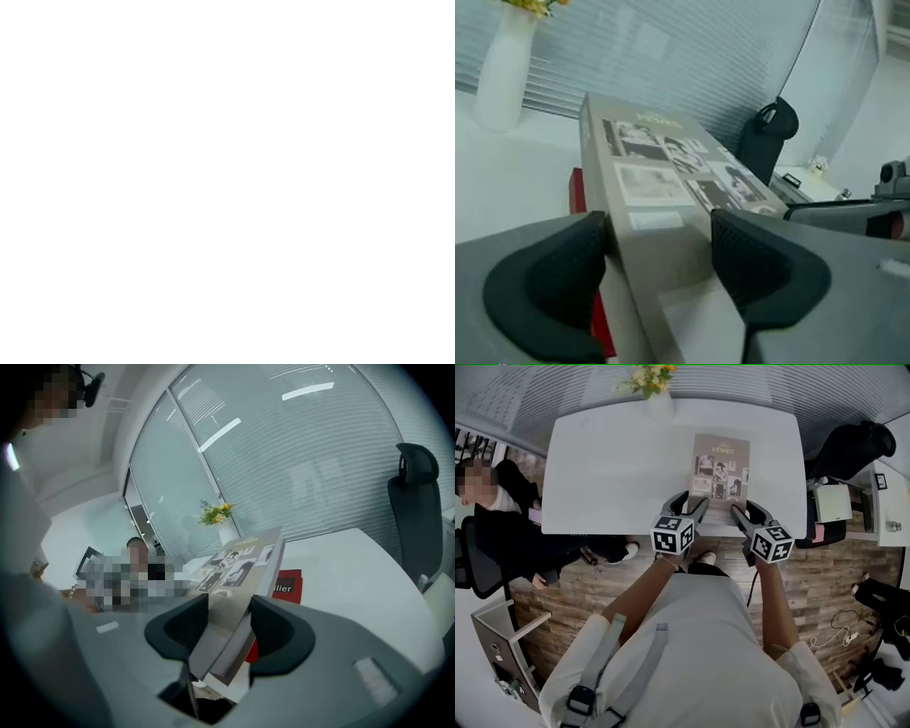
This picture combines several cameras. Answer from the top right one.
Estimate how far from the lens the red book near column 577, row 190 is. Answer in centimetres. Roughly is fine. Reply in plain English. Relative to the camera, the red book near column 577, row 190 sits at a depth of 28 cm.
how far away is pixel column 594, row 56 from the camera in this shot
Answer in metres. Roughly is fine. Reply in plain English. The depth of pixel column 594, row 56 is 0.43 m.
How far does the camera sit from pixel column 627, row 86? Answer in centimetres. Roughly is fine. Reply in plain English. Pixel column 627, row 86 appears at a camera distance of 54 cm.
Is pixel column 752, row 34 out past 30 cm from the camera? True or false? true
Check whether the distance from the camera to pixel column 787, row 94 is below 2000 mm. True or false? true
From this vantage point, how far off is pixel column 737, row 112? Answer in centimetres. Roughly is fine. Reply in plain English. In this image, the depth of pixel column 737, row 112 is roughly 87 cm.
